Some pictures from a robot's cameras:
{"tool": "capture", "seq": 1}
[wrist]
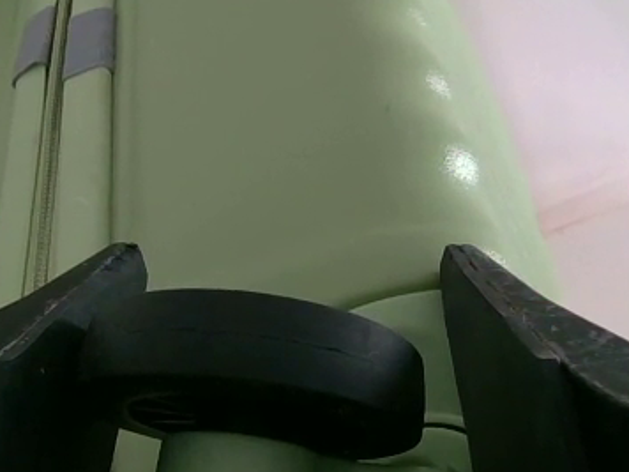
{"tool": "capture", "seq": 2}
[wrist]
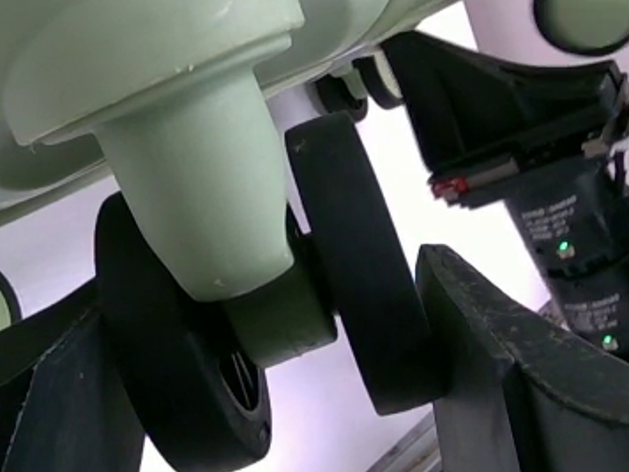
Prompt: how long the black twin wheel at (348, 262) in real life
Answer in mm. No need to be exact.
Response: Roughly 52 mm at its longest.

